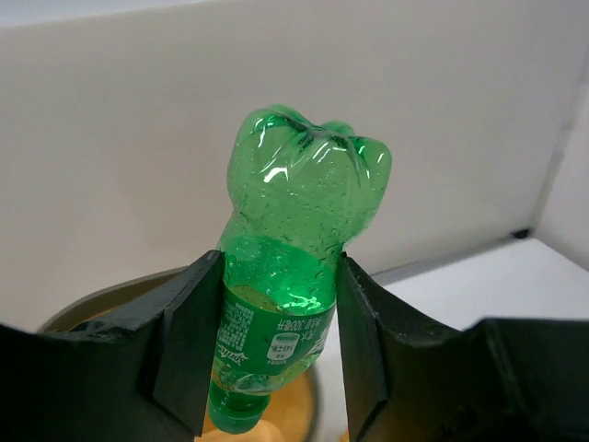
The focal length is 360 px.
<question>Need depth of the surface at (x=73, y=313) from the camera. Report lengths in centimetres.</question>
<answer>~35.7 cm</answer>
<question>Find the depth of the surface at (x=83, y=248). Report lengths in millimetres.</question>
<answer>~560 mm</answer>
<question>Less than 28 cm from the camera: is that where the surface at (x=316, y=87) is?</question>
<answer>No</answer>
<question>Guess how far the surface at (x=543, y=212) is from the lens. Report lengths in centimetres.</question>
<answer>~86.4 cm</answer>
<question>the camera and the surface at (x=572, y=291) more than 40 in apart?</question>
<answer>No</answer>
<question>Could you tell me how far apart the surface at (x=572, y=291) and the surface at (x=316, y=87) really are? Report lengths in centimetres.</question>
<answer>~65.5 cm</answer>
